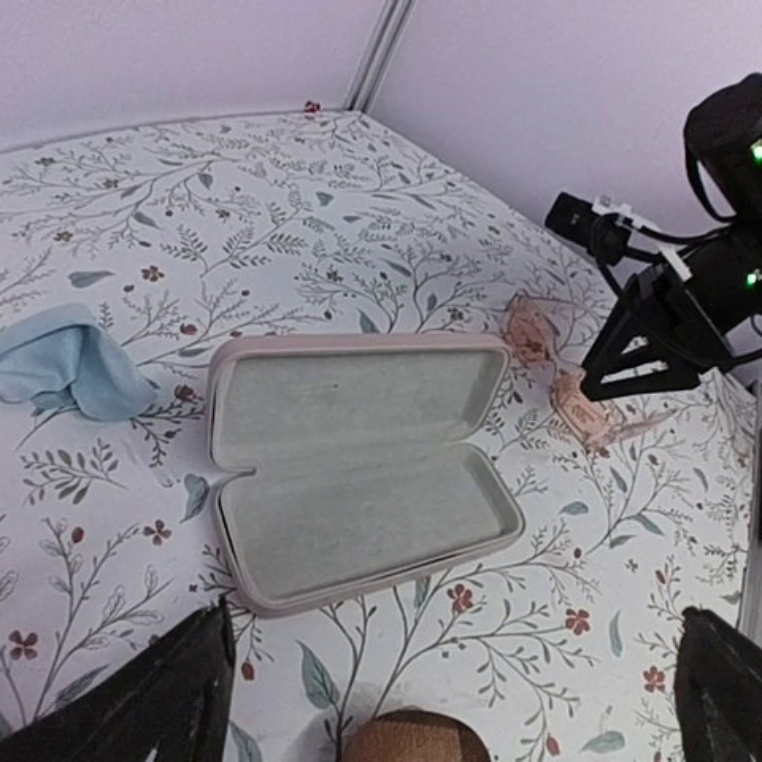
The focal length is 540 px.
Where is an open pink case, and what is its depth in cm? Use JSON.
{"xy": [361, 477], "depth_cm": 28.7}
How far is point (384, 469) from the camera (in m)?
0.29
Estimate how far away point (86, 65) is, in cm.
39.1
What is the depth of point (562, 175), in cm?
69.5
